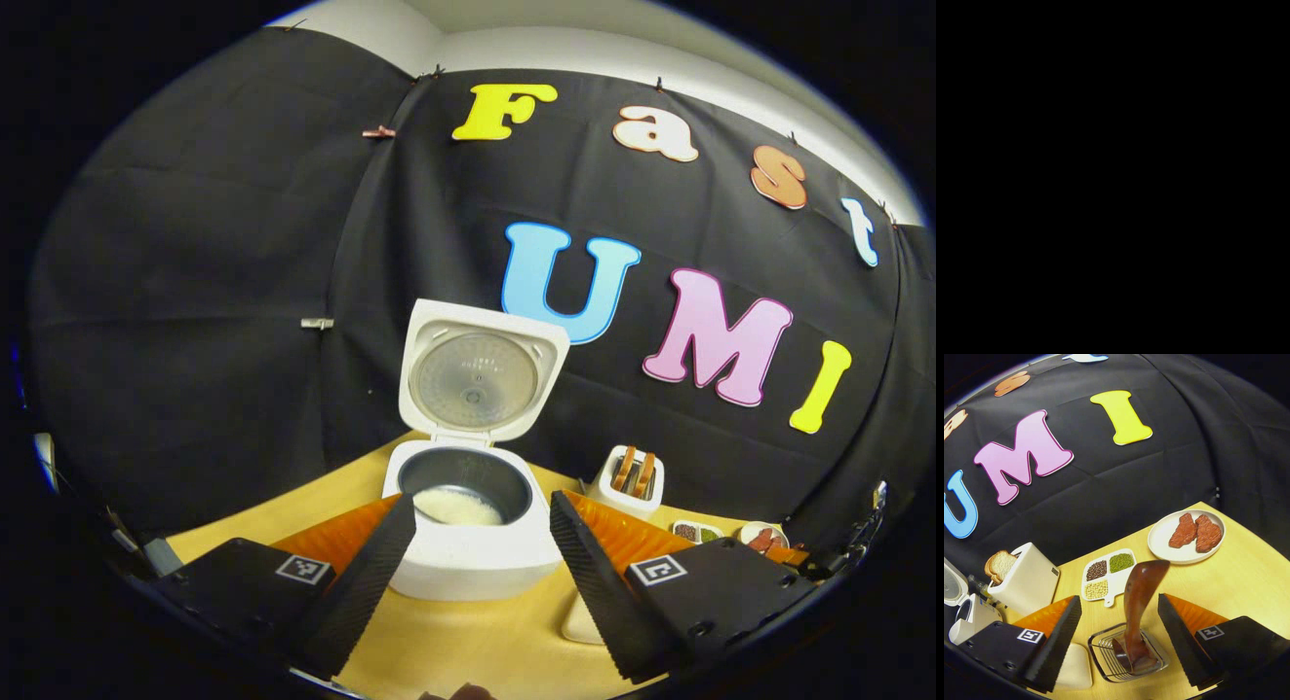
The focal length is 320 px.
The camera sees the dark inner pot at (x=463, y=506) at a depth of 48 centimeters.
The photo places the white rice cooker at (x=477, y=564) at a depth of 24 centimeters.
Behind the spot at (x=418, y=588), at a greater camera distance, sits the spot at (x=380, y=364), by 65 centimeters.
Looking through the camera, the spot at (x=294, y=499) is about 45 centimeters away.
